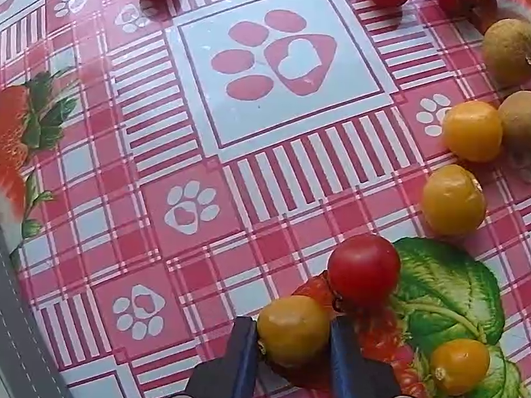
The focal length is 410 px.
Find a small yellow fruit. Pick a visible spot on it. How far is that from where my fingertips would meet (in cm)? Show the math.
Where the fingertips would meet: pixel (292, 329), depth ≈ 13.1 cm
Small yellow fruit: pixel (452, 195), depth ≈ 12.0 cm
Ahead = object depth − fingertip depth = 12.0 − 13.1 = -1.1 cm
Right of the fingertips ≈ 5.0 cm
Down from the fingertips ≈ -4.4 cm
Distance = √(ahead² + right² + down²) = √((-1.1)² + 5.0² + (-4.4)²) = 6.8 cm
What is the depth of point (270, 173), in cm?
14.0
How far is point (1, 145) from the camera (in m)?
0.142
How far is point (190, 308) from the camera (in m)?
0.131
